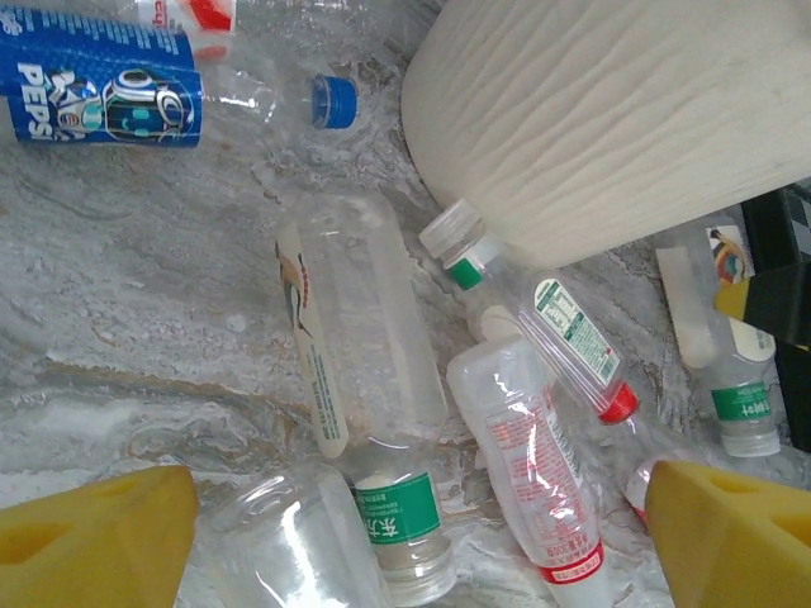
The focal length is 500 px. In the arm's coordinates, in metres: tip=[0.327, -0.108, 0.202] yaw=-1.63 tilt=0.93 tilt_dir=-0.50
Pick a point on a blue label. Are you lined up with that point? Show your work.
Blue label: pixel (83, 79)
Going straight down, the gripper lands at: (238, 493)
Error right in the picture ≈ -0.095 m
Error up in the picture ≈ 0.166 m
Picture right, in the arm's axes = (cos(yaw), sin(yaw)) = (cos(-1.63), sin(-1.63)) = (-0.059, -0.998)
Picture up, in the arm's axes = (-sin(yaw), cos(yaw)) = (0.998, -0.059)
Move = error right × picture right + error up × picture up = -0.095 × (-0.059, -0.998) + 0.166 × (0.998, -0.059) = (0.171, 0.085) m
Goal = tip + move = (0.327, -0.108) + (0.171, 0.085) = (0.498, -0.023) m
Distance to move = √(0.171² + 0.085²) = 0.191 m
Lined up (within 0.02 m)? 0.191 ≥ 0.02, so no
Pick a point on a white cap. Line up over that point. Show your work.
White cap: pixel (753, 446)
Going straight down, the gripper lands at: (238, 493)
Error right in the picture ≈ 0.412 m
Error up in the picture ≈ 0.038 m
Picture right, in the arm's axes = (cos(yaw), sin(yaw)) = (cos(-1.63), sin(-1.63)) = (-0.059, -0.998)
Picture up, in the arm's axes = (-sin(yaw), cos(yaw)) = (0.998, -0.059)
Move = error right × picture right + error up × picture up = 0.412 × (-0.059, -0.998) + 0.038 × (0.998, -0.059) = (0.014, -0.413) m
Goal = tip + move = (0.327, -0.108) + (0.014, -0.413) = (0.341, -0.521) m
Distance to move = √(0.014² + (-0.413)²) = 0.413 m
Lined up before the move (within 0.02 m)? 0.413 ≥ 0.02, so no
